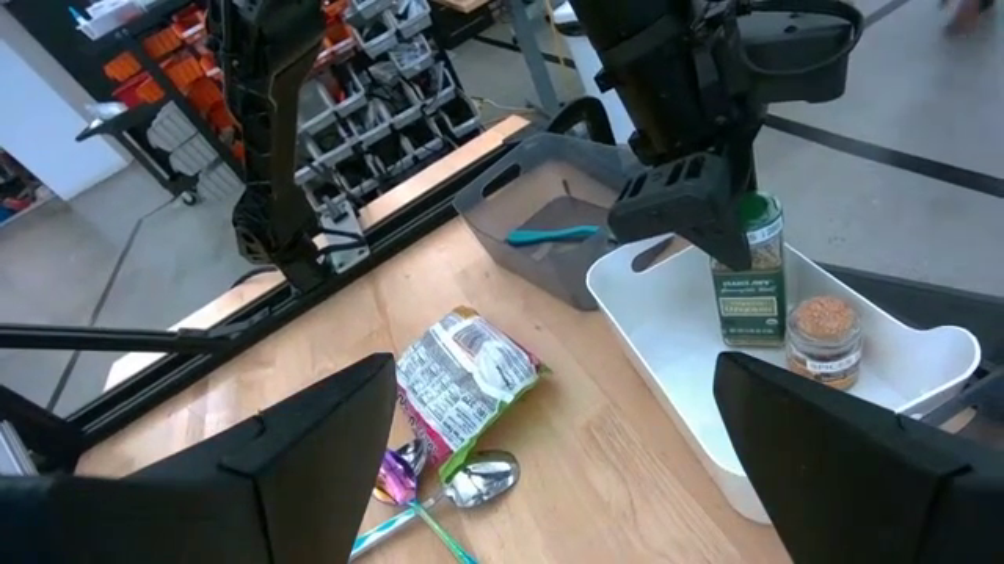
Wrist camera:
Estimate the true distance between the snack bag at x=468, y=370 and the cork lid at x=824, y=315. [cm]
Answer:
25.6
